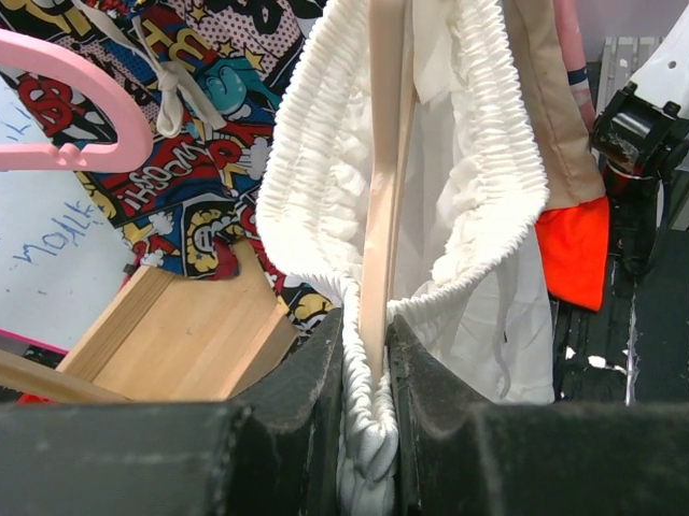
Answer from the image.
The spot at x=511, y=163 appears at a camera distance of 16.9 cm.
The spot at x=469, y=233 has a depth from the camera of 16.7 cm.
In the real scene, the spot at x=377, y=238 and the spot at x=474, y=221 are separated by 5.7 cm, point to point.
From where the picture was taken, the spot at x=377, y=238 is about 12.8 cm away.
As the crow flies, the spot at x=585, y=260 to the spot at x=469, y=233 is 42.6 cm.
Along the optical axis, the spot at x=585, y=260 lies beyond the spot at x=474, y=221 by 35.4 cm.
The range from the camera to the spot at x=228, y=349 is 59.4 cm.
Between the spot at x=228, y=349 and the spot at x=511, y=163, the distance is 49.6 cm.
